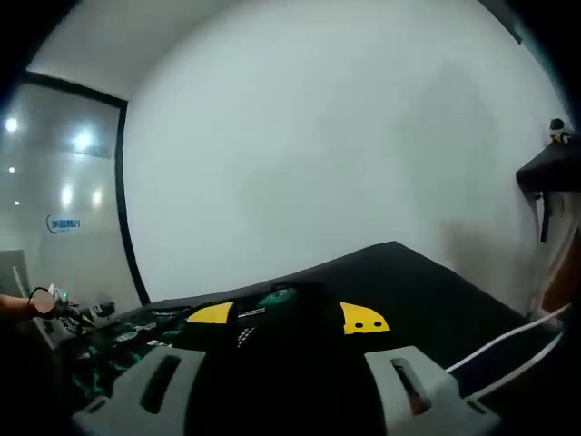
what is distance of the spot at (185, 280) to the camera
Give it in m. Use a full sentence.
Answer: In this image, the depth of the spot at (185, 280) is roughly 0.753m.
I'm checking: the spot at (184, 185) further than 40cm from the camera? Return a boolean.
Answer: True
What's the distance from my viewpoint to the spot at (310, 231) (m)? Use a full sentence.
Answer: In camera coordinates, the spot at (310, 231) has a depth of 0.577m.
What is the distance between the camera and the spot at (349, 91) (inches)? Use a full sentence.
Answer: Along the camera's viewing axis, the spot at (349, 91) is 20.0in out.
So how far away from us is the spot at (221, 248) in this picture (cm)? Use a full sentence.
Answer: Relative to the camera, the spot at (221, 248) sits at a depth of 67.9cm.
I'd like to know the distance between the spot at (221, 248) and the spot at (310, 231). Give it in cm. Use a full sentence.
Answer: The straight-line distance between the spot at (221, 248) and the spot at (310, 231) is 34.1cm.
